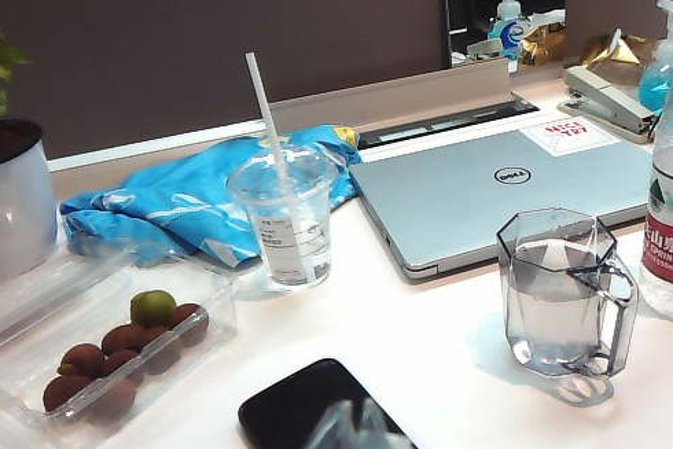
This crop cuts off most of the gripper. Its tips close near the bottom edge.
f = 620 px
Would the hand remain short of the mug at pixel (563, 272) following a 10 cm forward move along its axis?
Yes.

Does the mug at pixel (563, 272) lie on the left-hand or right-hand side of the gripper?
The mug at pixel (563, 272)? right.

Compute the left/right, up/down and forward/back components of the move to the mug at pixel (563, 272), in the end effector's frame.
You'd move 10.3 cm to the right, 16.9 cm down and 26.0 cm forward.

